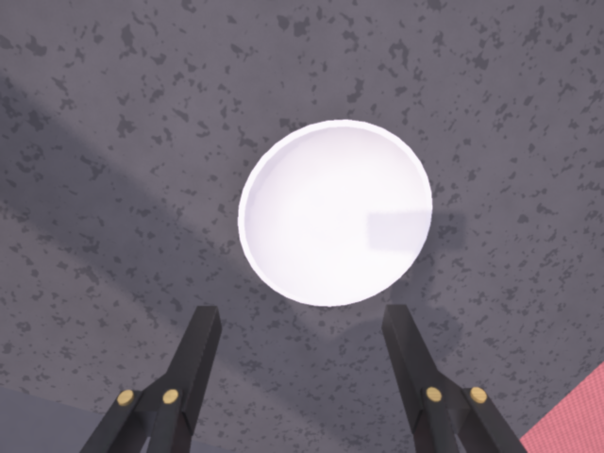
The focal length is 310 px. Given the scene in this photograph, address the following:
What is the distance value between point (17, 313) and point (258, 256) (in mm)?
166

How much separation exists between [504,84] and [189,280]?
231 mm

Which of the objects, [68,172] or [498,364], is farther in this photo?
[498,364]

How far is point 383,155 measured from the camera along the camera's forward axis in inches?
6.84

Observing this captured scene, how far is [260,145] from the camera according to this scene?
17.9 cm

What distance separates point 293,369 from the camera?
0.24m

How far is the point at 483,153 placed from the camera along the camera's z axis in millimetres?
195

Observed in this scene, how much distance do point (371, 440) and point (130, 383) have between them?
0.21 meters

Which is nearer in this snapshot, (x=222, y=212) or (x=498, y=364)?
(x=222, y=212)

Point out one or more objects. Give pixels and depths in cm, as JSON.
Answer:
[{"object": "bowl", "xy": [335, 212], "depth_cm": 19.5}]

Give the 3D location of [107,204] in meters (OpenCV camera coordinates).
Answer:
(-0.115, -0.013, 0.182)

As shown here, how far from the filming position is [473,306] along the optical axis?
239 millimetres

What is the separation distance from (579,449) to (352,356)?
2.53 m

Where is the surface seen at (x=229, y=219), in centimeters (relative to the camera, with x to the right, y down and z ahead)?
(-4.5, -0.4, 19.3)

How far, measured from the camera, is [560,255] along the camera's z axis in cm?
23.0

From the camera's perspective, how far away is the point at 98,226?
0.609 ft

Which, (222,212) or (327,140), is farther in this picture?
(222,212)

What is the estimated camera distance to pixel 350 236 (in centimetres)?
20.2
